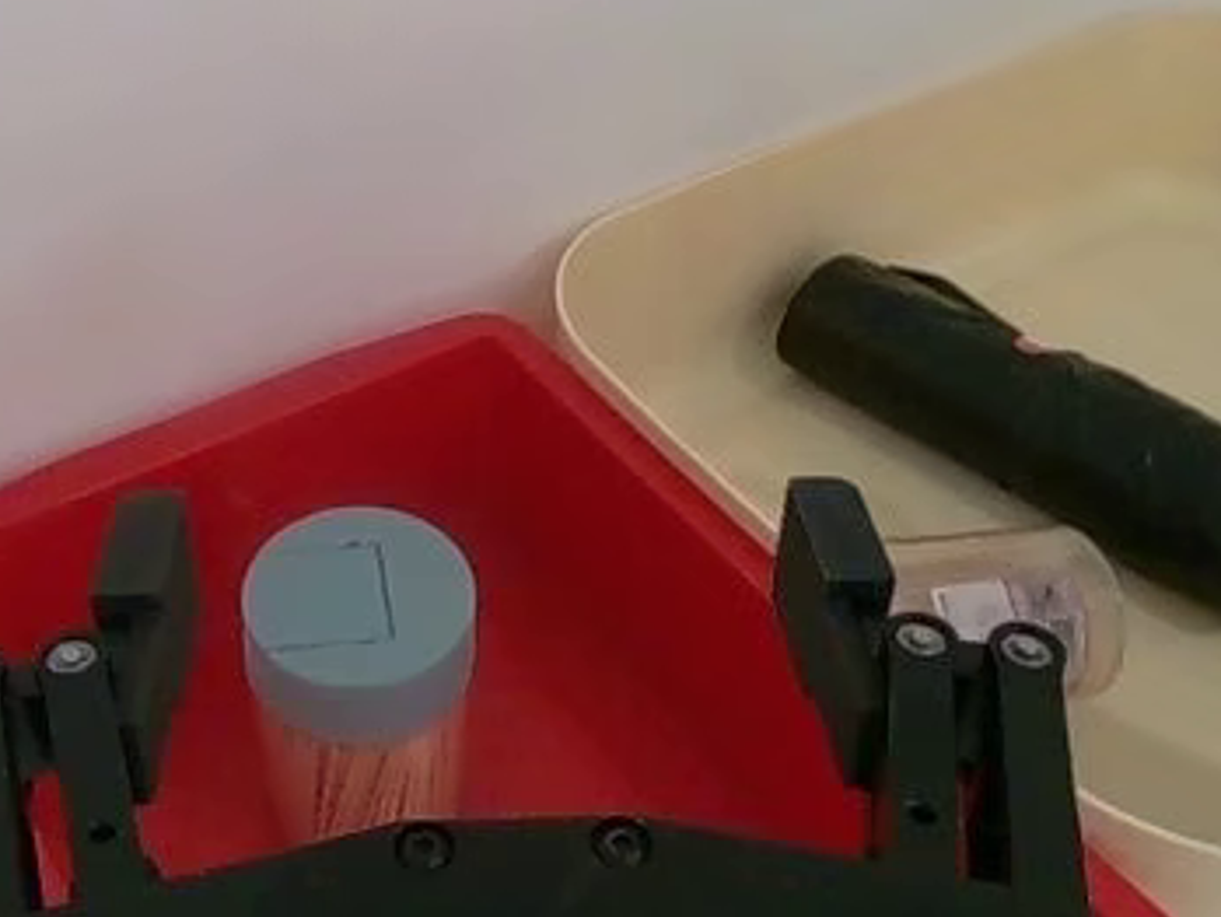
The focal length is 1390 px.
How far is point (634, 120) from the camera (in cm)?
40.4
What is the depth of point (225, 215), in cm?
34.1
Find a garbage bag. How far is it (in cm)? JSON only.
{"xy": [1054, 432], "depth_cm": 41.4}
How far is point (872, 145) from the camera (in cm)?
46.6
